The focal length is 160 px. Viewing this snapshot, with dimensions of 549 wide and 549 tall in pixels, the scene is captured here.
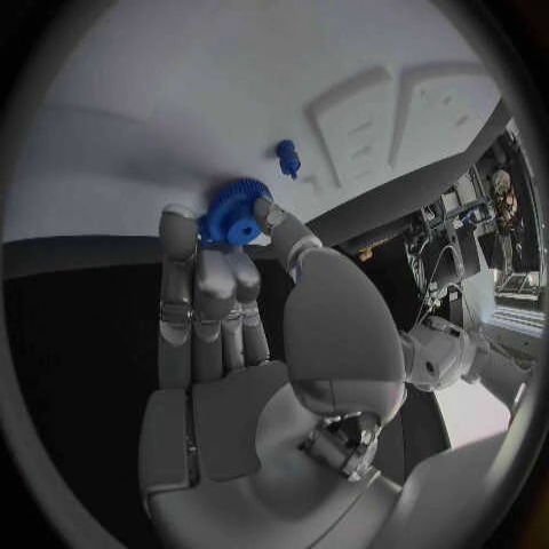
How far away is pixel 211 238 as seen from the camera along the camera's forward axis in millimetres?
136

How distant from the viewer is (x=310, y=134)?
0.274ft

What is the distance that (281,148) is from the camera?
0.086 meters

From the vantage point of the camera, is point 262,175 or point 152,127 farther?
point 262,175

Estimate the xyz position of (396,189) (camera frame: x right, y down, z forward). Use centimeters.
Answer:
(22.3, -12.0, 20.0)

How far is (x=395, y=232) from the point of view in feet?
3.095

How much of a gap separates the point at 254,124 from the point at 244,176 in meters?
0.040

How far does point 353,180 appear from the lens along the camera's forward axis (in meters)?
0.136

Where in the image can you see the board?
[229,93]

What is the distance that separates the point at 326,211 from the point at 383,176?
0.095 meters

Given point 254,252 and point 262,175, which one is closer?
point 262,175

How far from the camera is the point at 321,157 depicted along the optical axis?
0.107 m

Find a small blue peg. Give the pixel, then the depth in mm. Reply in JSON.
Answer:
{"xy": [287, 156], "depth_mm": 86}

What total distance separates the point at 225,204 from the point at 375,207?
316mm

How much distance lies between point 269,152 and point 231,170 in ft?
0.092

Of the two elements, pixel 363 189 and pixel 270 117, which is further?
pixel 363 189

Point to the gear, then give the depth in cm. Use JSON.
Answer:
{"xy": [233, 216], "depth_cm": 11.8}

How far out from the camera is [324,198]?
0.179 metres

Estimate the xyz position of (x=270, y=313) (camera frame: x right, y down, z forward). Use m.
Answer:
(0.005, 0.175, 0.839)

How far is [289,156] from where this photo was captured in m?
0.085
